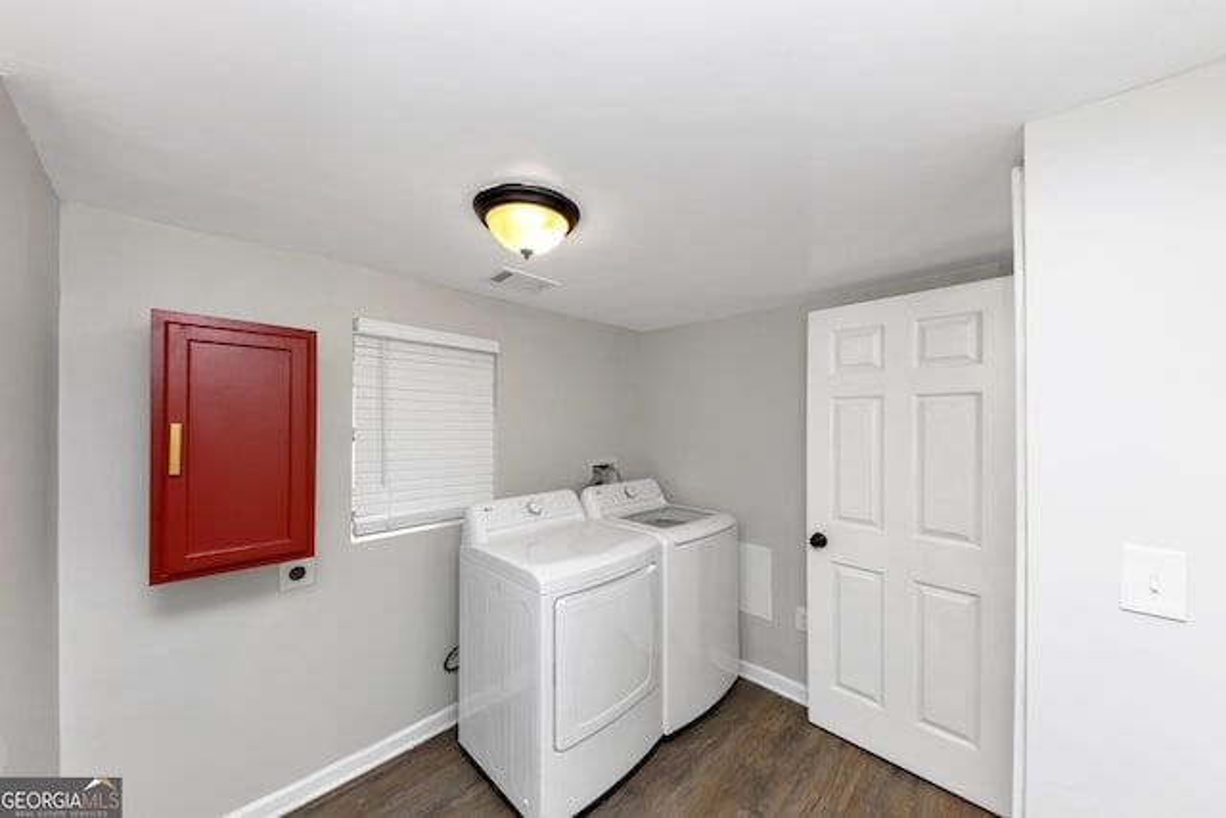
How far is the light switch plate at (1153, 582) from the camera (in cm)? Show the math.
Endpoints: (1154, 546), (1154, 617)
Physical size ~ 14.4 cm
Apparent size = 617 - 546 = 71 px
Focal length ~ 460 px
Distance = focal length * physical size / apparent size = 460 * 14.4 / 71 = 93.3 cm
